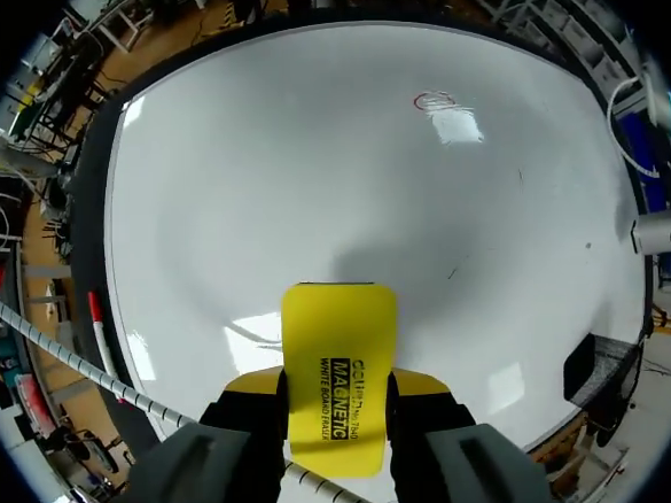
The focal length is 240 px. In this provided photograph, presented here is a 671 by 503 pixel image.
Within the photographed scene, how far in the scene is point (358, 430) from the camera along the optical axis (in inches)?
3.33

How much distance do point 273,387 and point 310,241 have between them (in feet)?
0.383

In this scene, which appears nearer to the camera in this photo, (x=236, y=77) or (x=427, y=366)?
(x=427, y=366)

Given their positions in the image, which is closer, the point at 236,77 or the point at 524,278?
the point at 524,278

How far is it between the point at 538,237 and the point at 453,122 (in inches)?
5.42

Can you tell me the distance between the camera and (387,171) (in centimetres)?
18.1

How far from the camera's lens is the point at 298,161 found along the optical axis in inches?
7.23

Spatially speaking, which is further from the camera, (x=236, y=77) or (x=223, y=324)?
(x=236, y=77)

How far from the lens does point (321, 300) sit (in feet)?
0.304

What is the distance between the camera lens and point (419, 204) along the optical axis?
0.586 feet

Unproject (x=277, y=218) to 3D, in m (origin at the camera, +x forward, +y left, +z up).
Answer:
(0.180, 0.045, 0.025)

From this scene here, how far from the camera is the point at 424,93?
188 millimetres

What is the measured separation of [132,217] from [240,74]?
0.190 metres

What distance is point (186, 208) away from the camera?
183 millimetres

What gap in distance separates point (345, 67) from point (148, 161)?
0.746 ft

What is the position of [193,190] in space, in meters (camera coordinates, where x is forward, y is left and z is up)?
(0.184, 0.126, 0.056)

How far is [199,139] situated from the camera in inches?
7.44
